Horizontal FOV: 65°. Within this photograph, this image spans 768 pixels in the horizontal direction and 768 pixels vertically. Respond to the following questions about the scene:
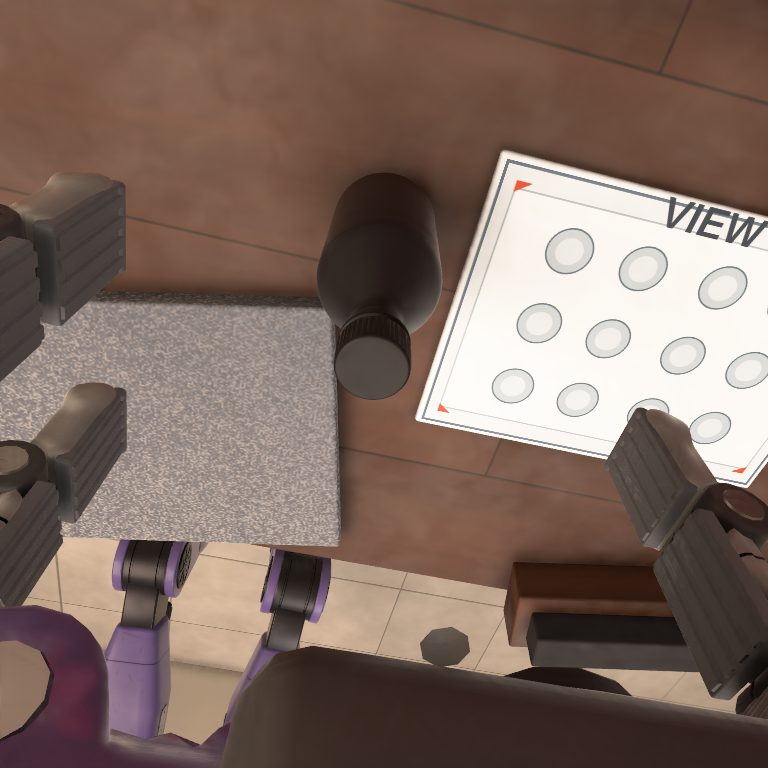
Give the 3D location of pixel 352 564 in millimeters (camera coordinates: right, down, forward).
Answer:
(-81, 466, 1559)

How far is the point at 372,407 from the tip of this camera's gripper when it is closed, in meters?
0.21

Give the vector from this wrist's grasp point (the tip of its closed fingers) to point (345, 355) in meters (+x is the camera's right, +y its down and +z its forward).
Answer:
(-0.011, -0.009, 0.028)

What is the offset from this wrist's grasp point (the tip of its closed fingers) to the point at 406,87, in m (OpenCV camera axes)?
(0.010, -0.132, 0.114)

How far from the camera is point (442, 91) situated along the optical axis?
0.881ft

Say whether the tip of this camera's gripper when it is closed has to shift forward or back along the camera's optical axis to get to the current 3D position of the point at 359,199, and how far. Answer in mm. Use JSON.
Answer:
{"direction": "forward", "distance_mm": 100}

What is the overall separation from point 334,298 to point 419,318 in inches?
1.29

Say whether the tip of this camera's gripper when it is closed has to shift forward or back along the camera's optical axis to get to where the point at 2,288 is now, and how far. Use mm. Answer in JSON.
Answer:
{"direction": "back", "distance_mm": 64}

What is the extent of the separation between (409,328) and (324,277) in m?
0.04

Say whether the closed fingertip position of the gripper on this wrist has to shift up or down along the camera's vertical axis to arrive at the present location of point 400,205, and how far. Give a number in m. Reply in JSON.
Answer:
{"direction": "up", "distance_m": 0.073}

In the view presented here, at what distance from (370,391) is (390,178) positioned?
0.13 metres

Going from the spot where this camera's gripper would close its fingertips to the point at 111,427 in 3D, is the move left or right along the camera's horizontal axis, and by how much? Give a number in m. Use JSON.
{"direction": "left", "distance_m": 0.069}

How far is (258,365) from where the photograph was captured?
0.33 meters

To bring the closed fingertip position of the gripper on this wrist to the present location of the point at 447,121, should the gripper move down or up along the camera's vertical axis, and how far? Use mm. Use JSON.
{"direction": "up", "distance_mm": 120}

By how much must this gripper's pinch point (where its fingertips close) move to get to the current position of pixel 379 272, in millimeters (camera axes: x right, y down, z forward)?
(-1, -39, 57)

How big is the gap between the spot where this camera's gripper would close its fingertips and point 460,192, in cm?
17.1

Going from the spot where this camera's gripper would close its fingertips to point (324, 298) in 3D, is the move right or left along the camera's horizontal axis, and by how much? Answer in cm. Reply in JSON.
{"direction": "left", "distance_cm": 2.3}

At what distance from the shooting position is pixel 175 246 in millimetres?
312

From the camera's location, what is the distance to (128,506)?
39.4 centimetres

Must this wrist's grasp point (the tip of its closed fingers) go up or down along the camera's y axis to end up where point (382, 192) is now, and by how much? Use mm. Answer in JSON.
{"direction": "up", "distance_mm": 82}
